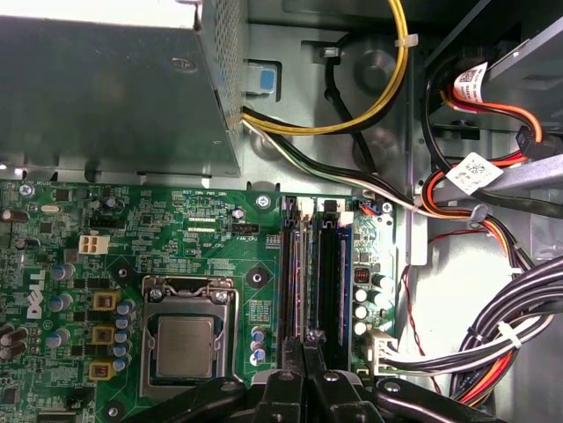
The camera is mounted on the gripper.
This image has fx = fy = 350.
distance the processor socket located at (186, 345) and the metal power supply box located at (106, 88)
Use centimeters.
14 centimeters
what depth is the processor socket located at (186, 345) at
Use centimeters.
19 centimeters
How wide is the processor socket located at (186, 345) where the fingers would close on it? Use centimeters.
3 centimeters
